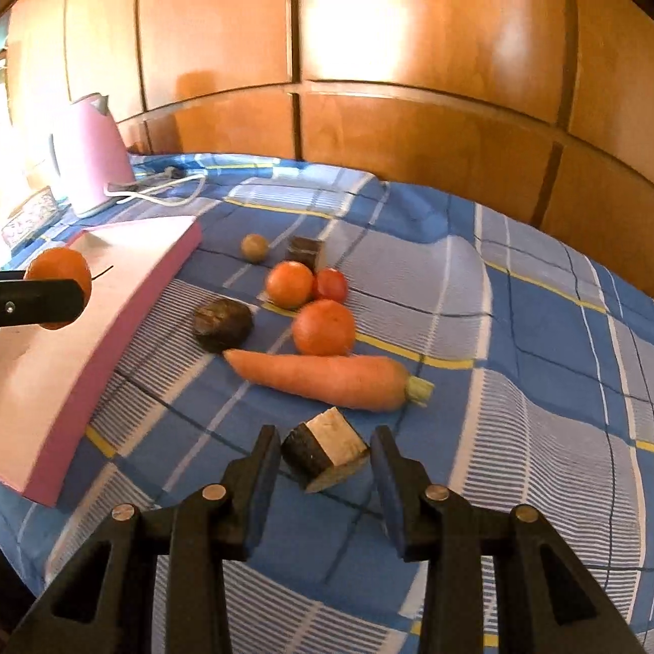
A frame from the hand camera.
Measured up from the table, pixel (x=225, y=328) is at 1.6cm.
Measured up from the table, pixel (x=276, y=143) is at 5.9cm.
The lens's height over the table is 15.2cm.
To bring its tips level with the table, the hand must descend 3.1cm.
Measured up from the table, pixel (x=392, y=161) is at 4.7cm.
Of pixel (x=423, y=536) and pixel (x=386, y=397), pixel (x=386, y=397) is lower.
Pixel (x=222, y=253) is 0.0cm above the table.
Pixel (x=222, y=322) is 1.8cm above the table.
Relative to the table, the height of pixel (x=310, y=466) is 3.7cm.
